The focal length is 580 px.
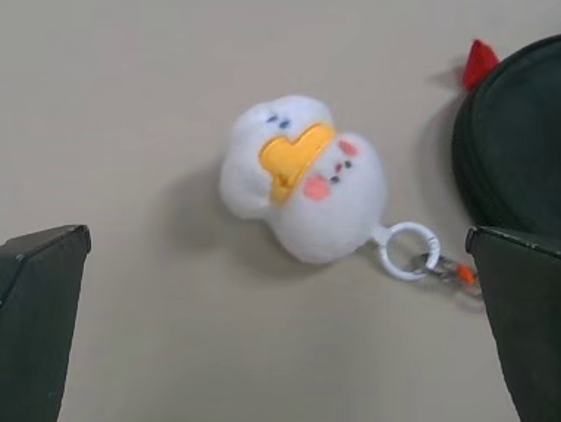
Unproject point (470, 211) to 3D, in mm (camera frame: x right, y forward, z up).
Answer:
(75, 237, 0)

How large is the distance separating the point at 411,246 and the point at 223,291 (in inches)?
2.97

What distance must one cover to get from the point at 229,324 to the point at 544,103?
0.549ft

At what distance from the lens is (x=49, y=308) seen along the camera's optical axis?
0.079m

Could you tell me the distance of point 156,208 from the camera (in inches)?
9.37

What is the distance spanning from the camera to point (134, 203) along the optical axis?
23.9 centimetres

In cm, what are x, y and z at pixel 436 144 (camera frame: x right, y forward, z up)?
(6.9, 26.3, 3.0)

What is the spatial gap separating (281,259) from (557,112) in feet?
0.448

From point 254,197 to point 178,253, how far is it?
0.042 m

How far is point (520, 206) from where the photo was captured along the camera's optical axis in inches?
8.79

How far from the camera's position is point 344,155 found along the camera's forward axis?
0.677 ft

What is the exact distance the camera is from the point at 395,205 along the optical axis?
0.792ft

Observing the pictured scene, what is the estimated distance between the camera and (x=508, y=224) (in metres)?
0.220

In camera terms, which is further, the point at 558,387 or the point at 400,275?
the point at 400,275

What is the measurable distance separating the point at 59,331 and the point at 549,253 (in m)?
0.071

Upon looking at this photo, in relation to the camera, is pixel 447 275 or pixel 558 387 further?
pixel 447 275

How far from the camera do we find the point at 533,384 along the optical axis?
85 millimetres

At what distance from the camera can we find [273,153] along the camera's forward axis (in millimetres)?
203

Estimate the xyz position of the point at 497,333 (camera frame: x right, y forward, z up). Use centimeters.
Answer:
(3.5, 9.7, -2.0)

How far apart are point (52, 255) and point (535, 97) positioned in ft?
0.779

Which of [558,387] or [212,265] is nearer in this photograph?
[558,387]
